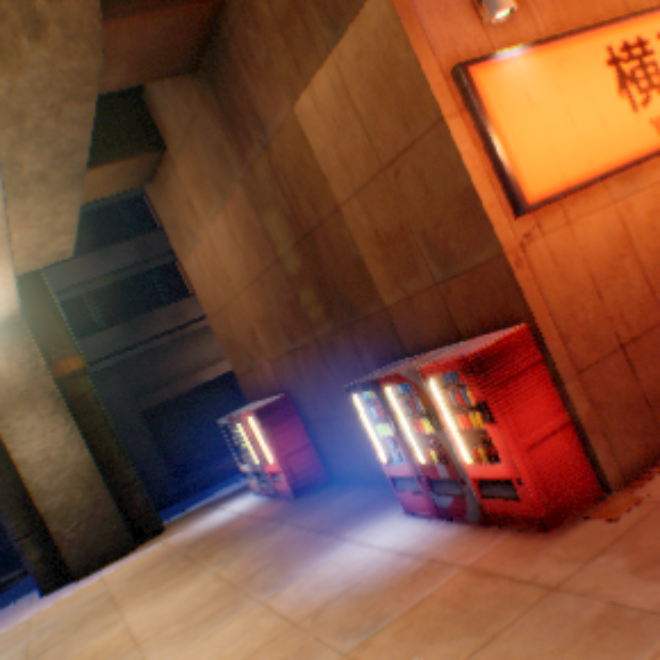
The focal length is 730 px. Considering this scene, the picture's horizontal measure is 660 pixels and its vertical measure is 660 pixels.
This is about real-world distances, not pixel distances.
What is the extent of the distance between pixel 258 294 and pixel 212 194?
2096mm

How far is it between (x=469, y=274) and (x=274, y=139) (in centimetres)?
444

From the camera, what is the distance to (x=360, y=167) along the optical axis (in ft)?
30.3

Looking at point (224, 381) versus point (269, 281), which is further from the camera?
point (224, 381)

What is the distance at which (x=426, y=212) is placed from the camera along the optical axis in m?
8.36

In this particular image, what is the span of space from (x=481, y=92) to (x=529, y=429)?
3.51 meters

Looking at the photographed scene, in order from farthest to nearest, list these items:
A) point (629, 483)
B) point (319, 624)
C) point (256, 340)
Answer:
point (256, 340) → point (319, 624) → point (629, 483)

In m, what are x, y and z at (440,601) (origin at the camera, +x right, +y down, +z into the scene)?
(1.10, 2.64, 6.94)

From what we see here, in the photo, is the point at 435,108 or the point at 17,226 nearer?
the point at 435,108

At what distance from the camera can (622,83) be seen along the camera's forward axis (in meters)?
8.12

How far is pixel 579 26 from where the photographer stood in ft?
27.2

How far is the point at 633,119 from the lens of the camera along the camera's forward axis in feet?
26.6

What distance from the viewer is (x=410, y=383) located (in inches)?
349

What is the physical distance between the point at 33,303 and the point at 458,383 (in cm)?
1392

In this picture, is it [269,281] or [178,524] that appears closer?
[269,281]

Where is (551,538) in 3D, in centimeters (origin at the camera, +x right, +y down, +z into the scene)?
(226, 210, 707)

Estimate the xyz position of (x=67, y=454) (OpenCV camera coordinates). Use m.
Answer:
(-6.10, 2.97, 18.23)

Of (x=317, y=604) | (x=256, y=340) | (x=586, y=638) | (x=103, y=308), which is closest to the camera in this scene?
(x=586, y=638)

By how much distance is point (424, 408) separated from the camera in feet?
27.8

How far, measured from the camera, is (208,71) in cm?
1225

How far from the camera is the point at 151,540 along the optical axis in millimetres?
18667

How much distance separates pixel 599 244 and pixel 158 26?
6816 mm

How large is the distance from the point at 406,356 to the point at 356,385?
0.85 metres
